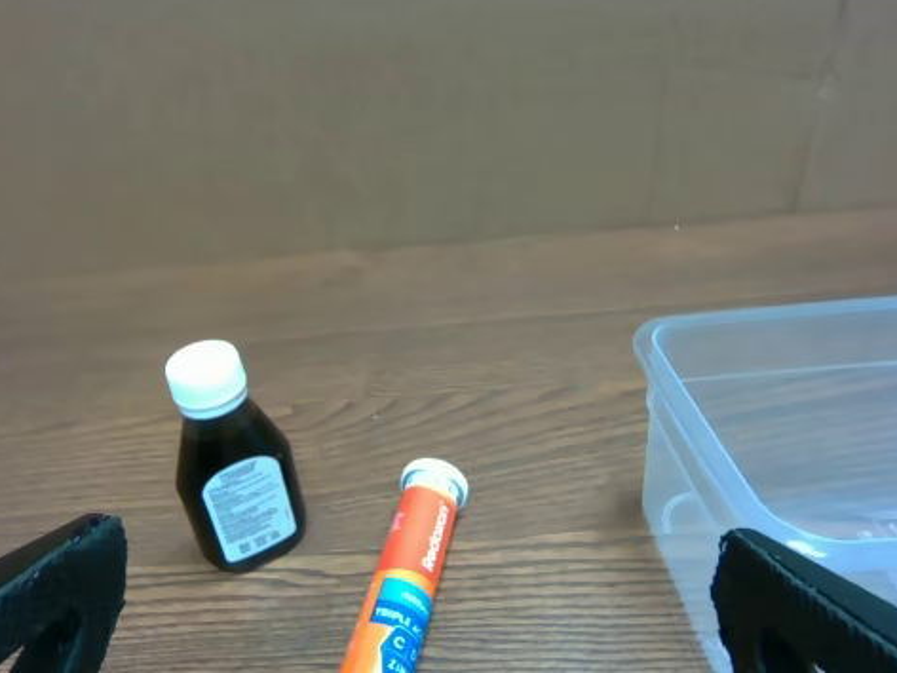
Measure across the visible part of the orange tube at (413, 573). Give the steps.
Actual span ≈ 2.6 cm
Edge pixels: (380, 563), (439, 582)
Apparent span = √((439 − 380)² + (582 − 563)²) = 62 px
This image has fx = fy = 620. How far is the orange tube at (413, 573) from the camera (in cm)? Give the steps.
Depth = focal length × actual span / apparent span = 620 × 2.6 / 62 = 26.0 cm
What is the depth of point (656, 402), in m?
0.25
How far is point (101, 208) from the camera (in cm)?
58.8
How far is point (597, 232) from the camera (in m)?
0.60
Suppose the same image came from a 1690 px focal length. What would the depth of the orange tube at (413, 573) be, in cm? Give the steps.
Depth = focal length × actual span / apparent span = 1690 × 2.6 / 62 = 70.9 cm
